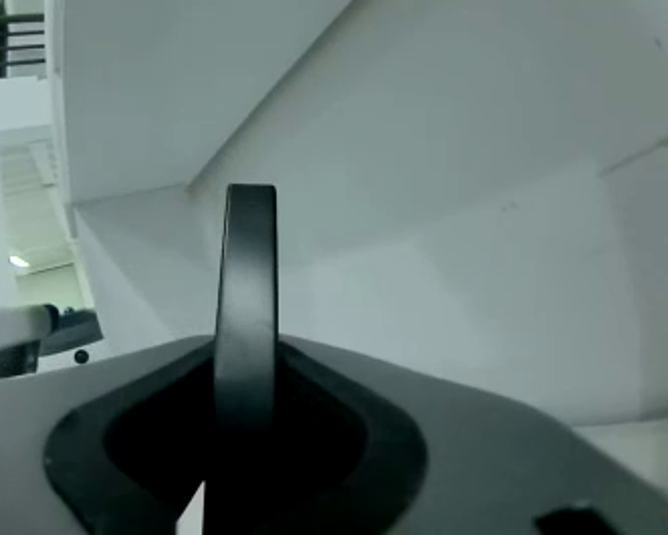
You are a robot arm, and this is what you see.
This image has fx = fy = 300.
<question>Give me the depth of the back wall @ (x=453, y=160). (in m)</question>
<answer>0.250 m</answer>
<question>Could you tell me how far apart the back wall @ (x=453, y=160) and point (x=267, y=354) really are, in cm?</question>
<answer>22.5 cm</answer>
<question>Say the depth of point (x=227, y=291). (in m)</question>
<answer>0.099 m</answer>
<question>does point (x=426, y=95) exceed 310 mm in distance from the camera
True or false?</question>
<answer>false</answer>
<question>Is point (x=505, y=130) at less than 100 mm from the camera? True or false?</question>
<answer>false</answer>
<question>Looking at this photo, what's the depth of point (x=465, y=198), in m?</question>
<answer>0.258 m</answer>
